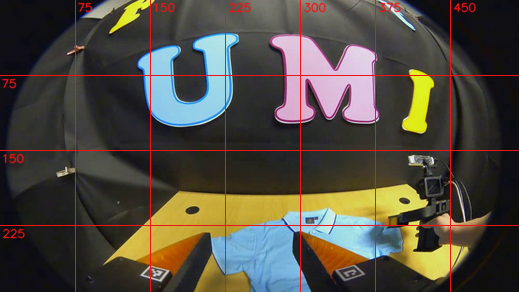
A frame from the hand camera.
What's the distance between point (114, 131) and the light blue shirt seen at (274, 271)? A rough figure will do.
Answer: About 72 cm
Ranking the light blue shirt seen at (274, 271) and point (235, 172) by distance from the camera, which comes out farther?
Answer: Point (235, 172)
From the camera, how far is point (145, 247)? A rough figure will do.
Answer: About 31 cm
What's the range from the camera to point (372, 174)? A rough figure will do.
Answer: About 54 cm
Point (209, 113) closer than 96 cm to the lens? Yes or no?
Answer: Yes
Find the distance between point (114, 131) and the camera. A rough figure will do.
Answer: About 45 cm
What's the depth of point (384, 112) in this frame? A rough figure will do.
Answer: About 44 cm
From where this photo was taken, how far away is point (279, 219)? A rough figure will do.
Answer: About 46 cm
